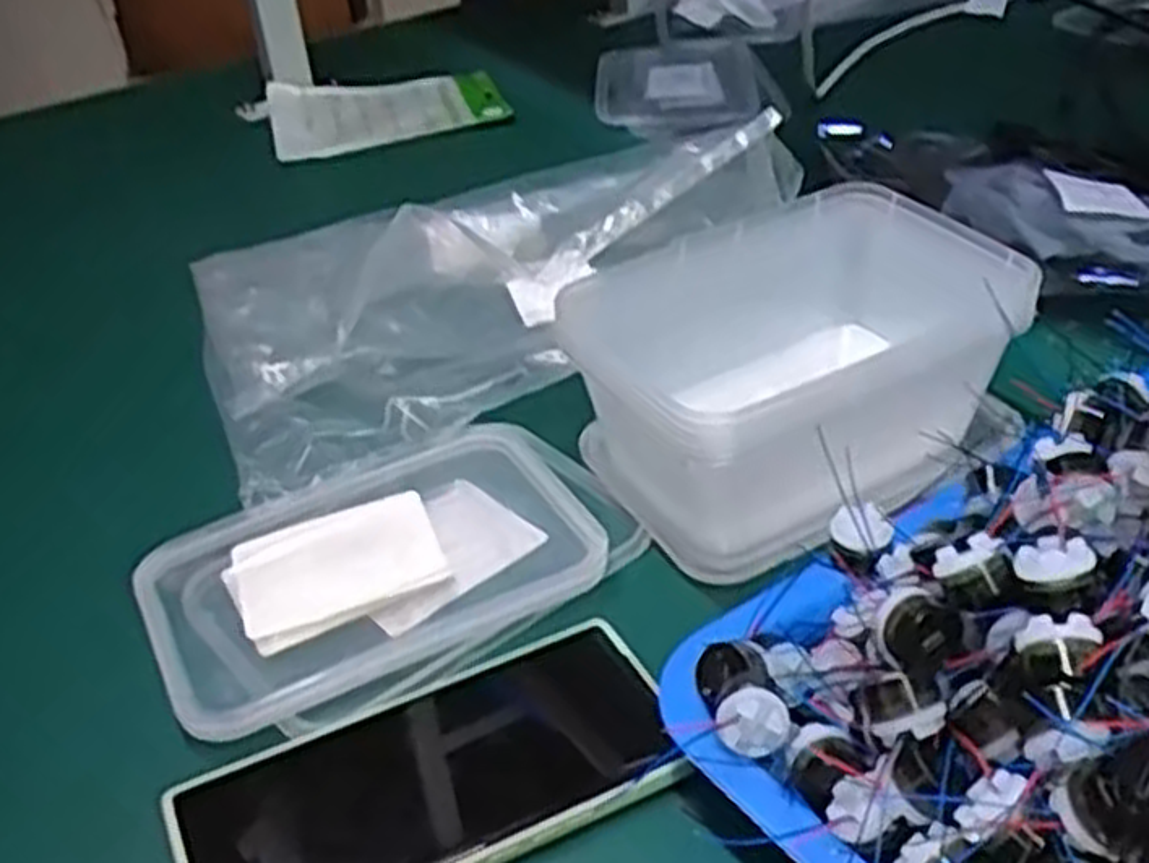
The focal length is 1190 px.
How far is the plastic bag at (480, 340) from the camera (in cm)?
61.2
